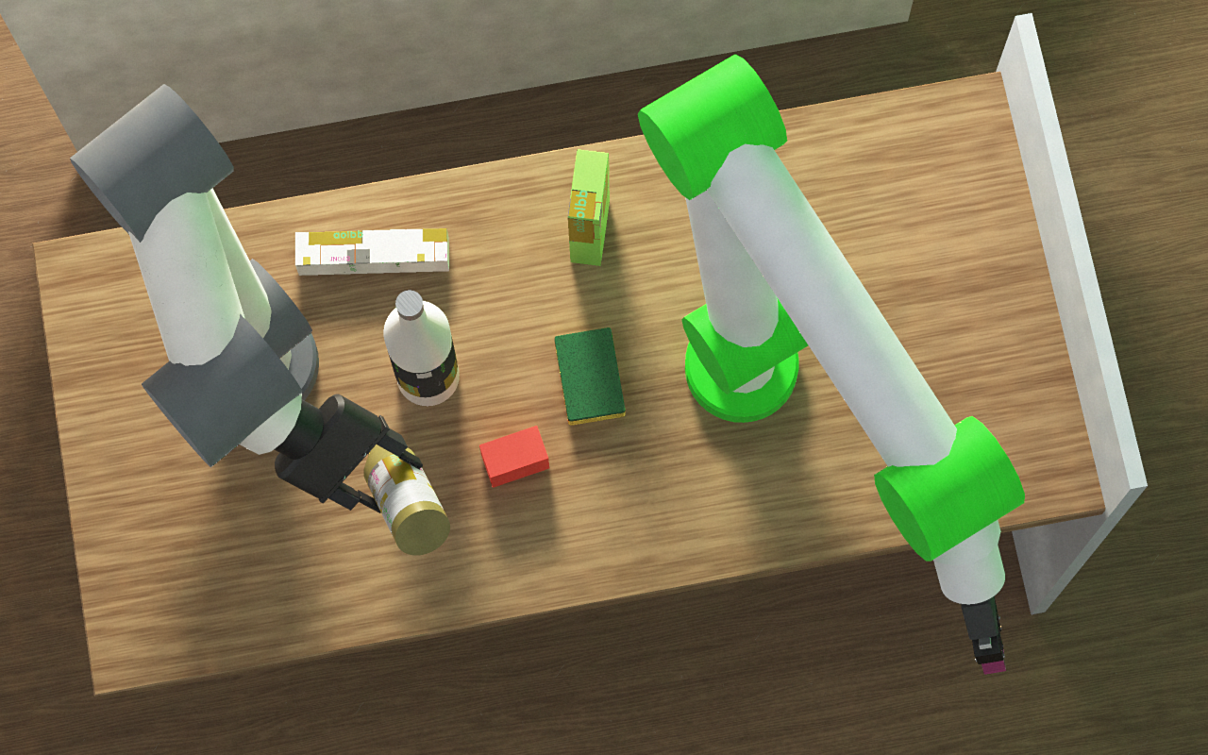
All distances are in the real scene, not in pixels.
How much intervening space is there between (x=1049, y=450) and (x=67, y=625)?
4.753 feet

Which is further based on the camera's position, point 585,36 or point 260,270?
point 585,36

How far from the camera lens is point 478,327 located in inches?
131.19

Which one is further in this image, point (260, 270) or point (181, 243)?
point (260, 270)

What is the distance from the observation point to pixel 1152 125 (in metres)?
4.074

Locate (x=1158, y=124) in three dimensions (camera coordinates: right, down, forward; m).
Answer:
(0.822, -0.376, 4.074)

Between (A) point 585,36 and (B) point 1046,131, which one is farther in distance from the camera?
(A) point 585,36

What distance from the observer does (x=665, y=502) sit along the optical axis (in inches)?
128.87

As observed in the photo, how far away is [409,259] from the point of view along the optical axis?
10.870ft

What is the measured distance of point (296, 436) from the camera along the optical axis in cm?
280.0

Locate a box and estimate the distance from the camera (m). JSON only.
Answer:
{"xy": [589, 207], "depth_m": 3.188}

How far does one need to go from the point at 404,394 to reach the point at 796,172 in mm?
555

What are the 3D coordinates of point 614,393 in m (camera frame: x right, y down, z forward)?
(0.013, 0.019, 3.283)

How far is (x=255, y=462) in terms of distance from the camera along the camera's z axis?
10.793 ft

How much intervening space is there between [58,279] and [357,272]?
0.365 m

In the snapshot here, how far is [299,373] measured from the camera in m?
3.282

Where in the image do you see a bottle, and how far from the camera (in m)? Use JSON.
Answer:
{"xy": [406, 502], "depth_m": 2.856}

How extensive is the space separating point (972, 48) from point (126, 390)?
146.8 cm

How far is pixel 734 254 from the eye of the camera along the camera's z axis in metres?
2.916
